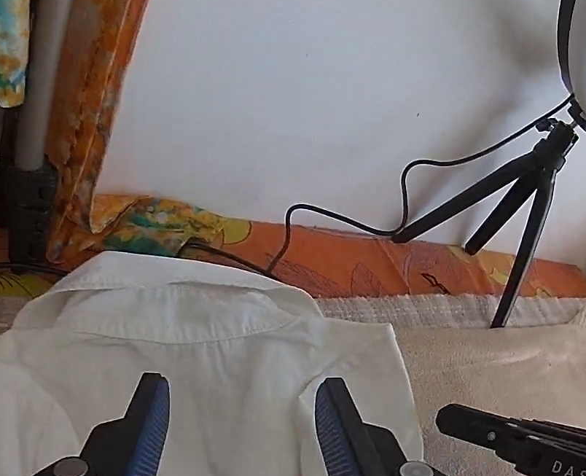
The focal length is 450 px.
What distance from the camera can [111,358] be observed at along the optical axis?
7.79 inches

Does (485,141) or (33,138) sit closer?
(33,138)

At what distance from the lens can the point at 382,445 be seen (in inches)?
3.47

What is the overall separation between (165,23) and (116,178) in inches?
4.40

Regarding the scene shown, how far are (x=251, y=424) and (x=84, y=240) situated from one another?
0.149 m

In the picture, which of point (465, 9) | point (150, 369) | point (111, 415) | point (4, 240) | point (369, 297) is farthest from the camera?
point (369, 297)

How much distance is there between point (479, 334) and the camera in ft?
1.225

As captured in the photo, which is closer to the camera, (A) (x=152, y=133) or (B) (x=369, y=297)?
(A) (x=152, y=133)

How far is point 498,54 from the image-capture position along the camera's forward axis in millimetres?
317

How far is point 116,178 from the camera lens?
0.923 ft

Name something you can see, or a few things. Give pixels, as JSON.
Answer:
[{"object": "white shirt", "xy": [179, 419]}]

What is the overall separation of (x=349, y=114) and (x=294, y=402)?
0.202 metres

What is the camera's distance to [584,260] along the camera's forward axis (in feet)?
2.432

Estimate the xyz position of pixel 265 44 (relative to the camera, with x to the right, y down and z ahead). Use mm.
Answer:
(-14, -117, 253)

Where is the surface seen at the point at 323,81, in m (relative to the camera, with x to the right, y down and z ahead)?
(0.023, -0.105, 0.287)

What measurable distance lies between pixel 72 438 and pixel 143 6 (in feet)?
0.628

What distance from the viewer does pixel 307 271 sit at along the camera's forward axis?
34.5cm

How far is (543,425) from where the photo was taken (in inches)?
9.40
